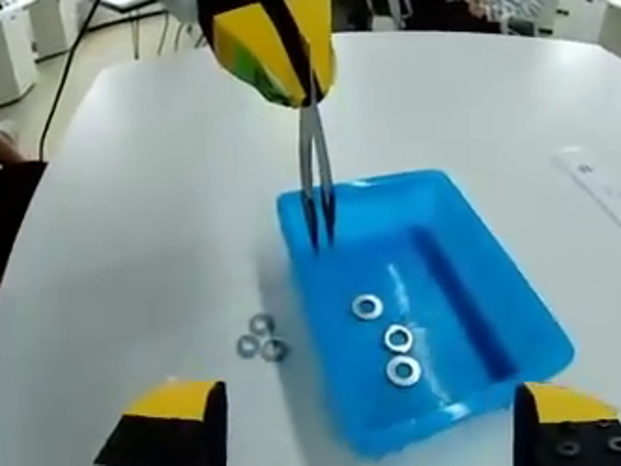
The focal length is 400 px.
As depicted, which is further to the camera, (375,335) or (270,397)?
(375,335)

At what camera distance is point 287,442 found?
0.195 metres

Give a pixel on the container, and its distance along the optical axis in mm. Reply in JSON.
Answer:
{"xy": [504, 317], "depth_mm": 215}

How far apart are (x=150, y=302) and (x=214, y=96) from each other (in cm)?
32.0

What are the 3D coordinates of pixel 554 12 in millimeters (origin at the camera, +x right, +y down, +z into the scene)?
(2075, -1949, 2582)

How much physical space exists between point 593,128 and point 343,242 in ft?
1.374

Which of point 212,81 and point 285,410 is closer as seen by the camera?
point 285,410

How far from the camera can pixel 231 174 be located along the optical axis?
365mm

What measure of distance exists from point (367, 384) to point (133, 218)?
240mm

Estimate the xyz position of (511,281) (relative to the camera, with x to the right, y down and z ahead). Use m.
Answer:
(0.115, 0.030, 0.207)

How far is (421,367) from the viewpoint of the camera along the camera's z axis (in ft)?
0.720

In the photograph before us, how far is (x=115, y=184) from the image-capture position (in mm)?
362

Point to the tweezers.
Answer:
(307, 171)

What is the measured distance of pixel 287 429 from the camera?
200 millimetres

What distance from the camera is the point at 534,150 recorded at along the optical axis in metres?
0.387

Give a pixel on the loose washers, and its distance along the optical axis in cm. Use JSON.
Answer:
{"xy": [260, 328], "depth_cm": 24.9}

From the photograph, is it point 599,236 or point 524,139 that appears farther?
point 524,139

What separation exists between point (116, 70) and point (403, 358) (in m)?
0.662

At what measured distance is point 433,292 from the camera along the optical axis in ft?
0.847

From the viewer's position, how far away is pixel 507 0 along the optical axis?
165.6 centimetres
